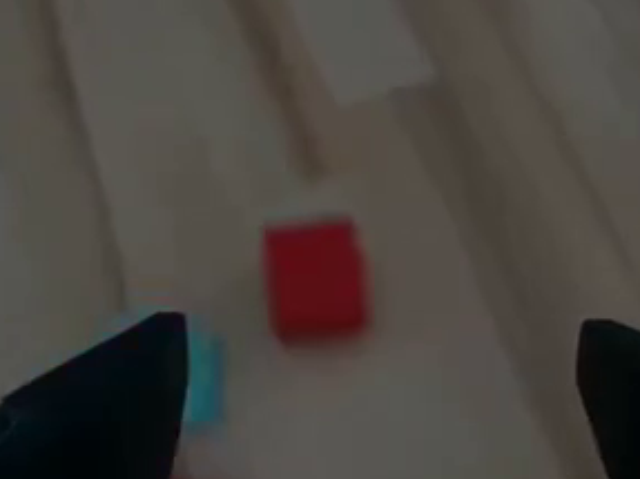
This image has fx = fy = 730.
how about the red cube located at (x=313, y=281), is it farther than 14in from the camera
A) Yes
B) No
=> B
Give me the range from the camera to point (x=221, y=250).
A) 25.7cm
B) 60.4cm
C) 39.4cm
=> A
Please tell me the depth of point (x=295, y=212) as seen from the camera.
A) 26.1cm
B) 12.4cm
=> A
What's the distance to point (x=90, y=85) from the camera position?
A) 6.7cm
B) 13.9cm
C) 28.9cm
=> C
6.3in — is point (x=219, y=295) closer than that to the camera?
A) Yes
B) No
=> B
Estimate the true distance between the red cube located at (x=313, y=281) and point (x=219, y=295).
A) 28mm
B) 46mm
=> B
